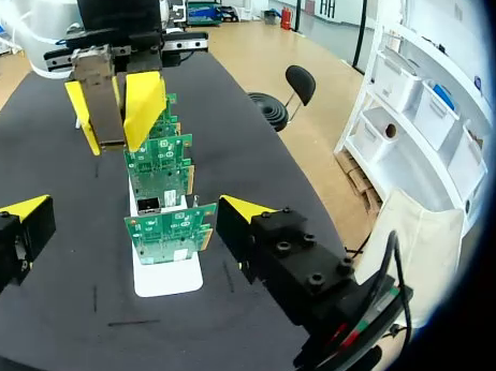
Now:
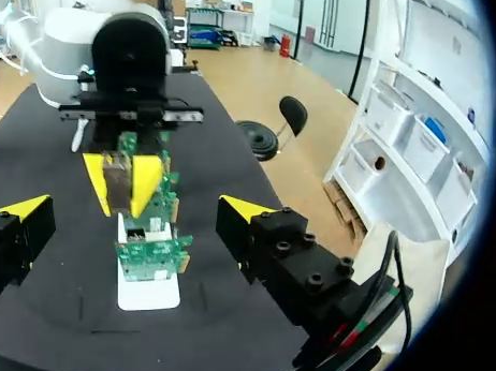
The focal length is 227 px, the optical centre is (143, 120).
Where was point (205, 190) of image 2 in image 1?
[221, 159]
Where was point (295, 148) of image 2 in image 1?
[305, 118]
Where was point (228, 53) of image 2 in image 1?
[228, 28]
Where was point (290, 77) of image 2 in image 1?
[293, 49]
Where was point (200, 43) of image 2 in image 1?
[200, 21]
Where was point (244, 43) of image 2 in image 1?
[244, 18]
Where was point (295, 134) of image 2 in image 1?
[304, 103]
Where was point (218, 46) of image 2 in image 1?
[218, 22]
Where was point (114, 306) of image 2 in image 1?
[130, 293]
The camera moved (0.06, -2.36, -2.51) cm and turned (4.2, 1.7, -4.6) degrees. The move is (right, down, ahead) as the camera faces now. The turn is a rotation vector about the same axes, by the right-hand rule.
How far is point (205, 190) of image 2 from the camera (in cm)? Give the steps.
In image 1: (221, 159)
Lens distortion: small
Without the rotation = (221, 159) rotated by (-4.2, -1.7, 4.6) degrees = (211, 182)
Shift in y = 182 - 190 = -8 px, too small to triangulate
Depth: about 38.8 cm
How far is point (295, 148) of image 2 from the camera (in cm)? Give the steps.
In image 1: (305, 118)
Lens distortion: too large to triangulate
Depth: about 152.1 cm
